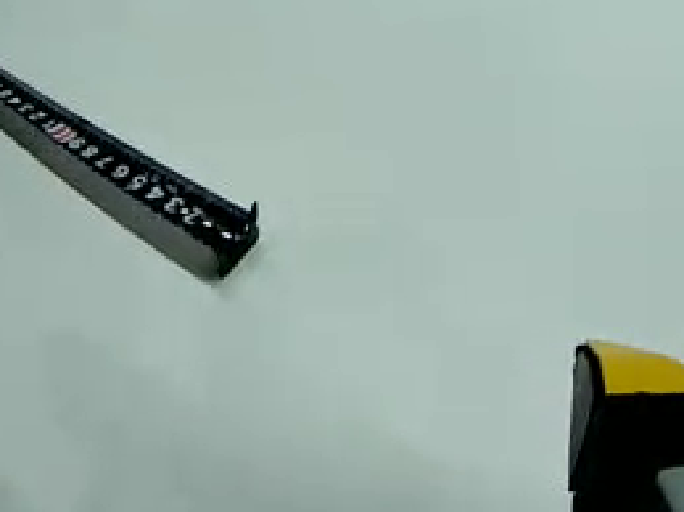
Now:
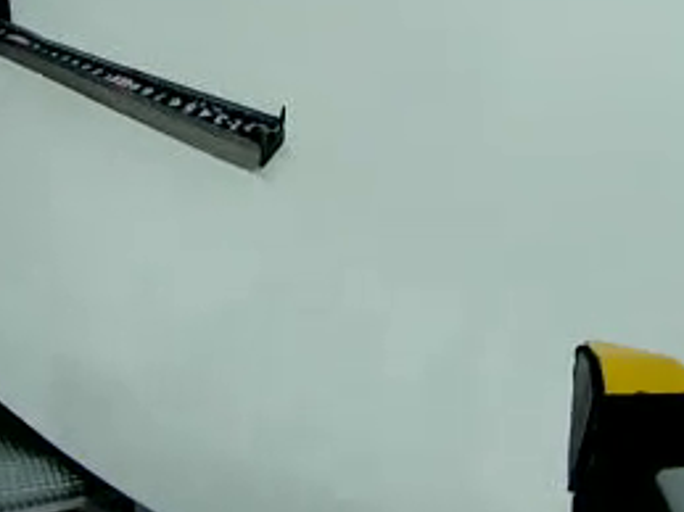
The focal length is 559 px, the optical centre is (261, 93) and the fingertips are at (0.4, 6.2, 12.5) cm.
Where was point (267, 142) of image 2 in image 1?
[228, 248]
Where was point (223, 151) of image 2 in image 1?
[173, 250]
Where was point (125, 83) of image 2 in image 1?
[67, 135]
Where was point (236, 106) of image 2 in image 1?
[196, 189]
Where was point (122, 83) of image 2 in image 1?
[63, 135]
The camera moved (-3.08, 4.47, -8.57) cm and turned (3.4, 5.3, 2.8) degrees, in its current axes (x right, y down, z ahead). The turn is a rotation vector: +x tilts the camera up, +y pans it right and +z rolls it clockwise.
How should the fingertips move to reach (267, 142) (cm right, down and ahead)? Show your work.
Match in image 1: (228, 248)
Lens distortion: small
With the camera's turn undone = (228, 248) rotated by (-3.4, -5.3, -2.8) degrees = (183, 289)
Parallax in y = 289 - 142 = 147 px
Pixels from centre = 289 - 93 = 196 px
Depth = (focal length * move down - pixels from centre * move ahead) / parallax = (559 * 4.47 - 196 * (-8.57)) / 147 = (2498.73 - (-1679.72)) / 147 = 4178.45 / 147 = 28.4 cm
Right of the camera = (x - centre x) * depth / focal length = (267 - 261) * 28.4 / 559 = 0.3 cm
Down from the camera = (y - centre y) * depth / focal length = (142 - 93) * 28.4 / 559 = 2.5 cm
Offset = (right, down, depth) - fingertips = (0.3, 2.5, 28.4) - (0.4, 6.2, 12.5) = (-0.1, -3.7, 15.9) cm
Would the fingertips close on that exact spot? no
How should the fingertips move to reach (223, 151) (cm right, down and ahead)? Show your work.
Match in image 1: (173, 250)
Lens distortion: small
With the camera's turn undone = (173, 250) rotated by (-3.4, -5.3, -2.8) degrees = (126, 295)
Parallax in y = 295 - 151 = 144 px
Pixels from centre = 295 - 93 = 202 px
Depth = (focal length * move down - pixels from centre * move ahead) / parallax = (559 * 4.47 - 202 * (-8.57)) / 144 = (2498.73 - (-1731.14)) / 144 = 4229.87 / 144 = 29.4 cm
Right of the camera = (x - centre x) * depth / focal length = (223 - 261) * 29.4 / 559 = -2.0 cm
Down from the camera = (y - centre y) * depth / focal length = (151 - 93) * 29.4 / 559 = 3.1 cm
Offset = (right, down, depth) - fingertips = (-2.0, 3.1, 29.4) - (0.4, 6.2, 12.5) = (-2.4, -3.1, 16.9) cm
Would the fingertips close on that exact spot? no
